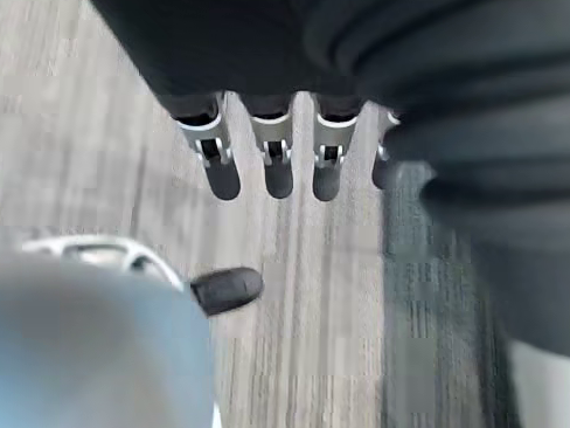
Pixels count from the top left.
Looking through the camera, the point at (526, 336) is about 6.8 centimetres away.
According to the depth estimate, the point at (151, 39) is 7.6 centimetres from the camera.
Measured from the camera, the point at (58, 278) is 15.1 centimetres away.
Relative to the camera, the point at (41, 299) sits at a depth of 13.7 centimetres.
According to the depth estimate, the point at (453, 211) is 6.0 centimetres from the camera.
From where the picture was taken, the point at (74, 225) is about 49.2 centimetres away.
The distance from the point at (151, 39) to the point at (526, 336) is 9.7 centimetres.
